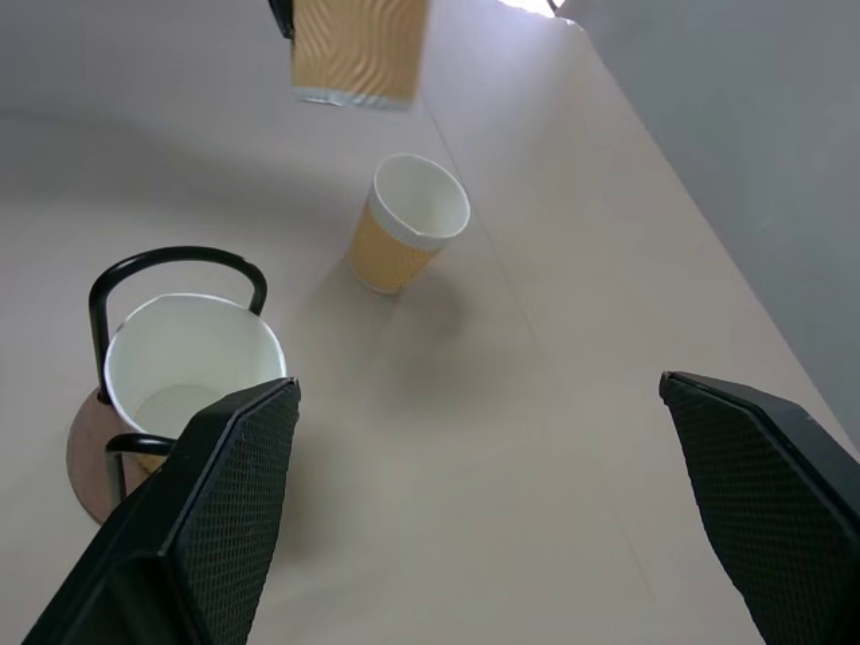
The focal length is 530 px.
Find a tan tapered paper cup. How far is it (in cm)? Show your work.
Position in the image: (417, 208)
Edges: (389, 292), (433, 162)
Size in the image = √((433 - 389)² + (292 - 162)²) = 137 px
Real size ≈ 9.9 cm
Distance from the camera = focal length · real size / size in the image = 530 · 9.9 / 137 = 38.3 cm
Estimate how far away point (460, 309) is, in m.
0.441
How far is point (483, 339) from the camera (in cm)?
43.2
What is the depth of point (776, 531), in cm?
7.0
